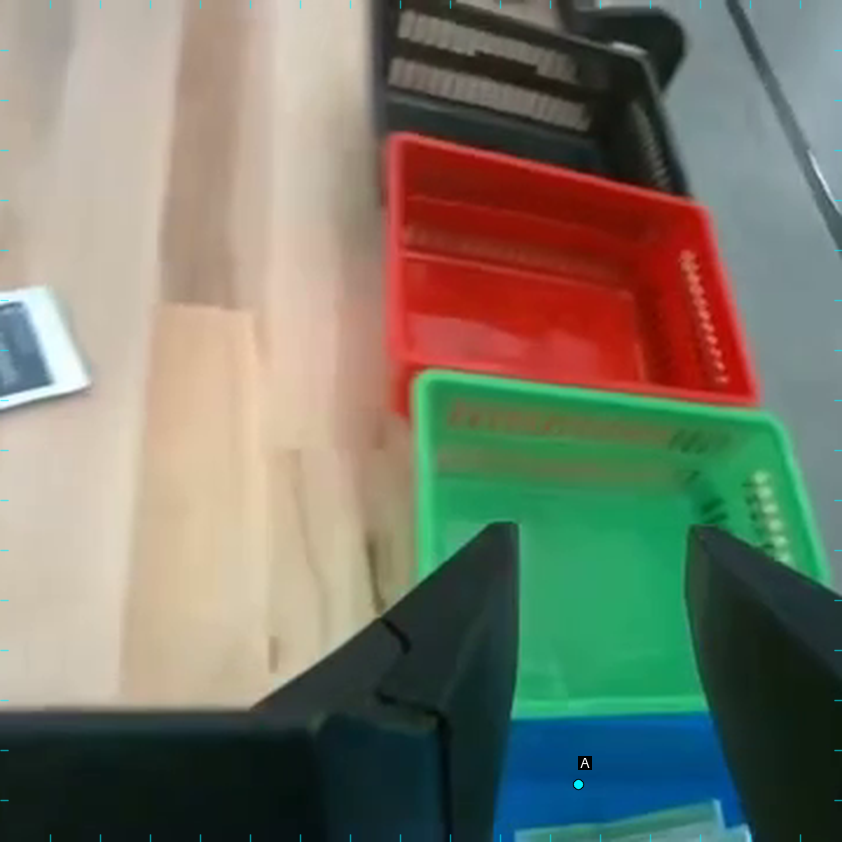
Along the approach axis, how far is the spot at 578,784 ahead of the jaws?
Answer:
About 10.6 centimeters
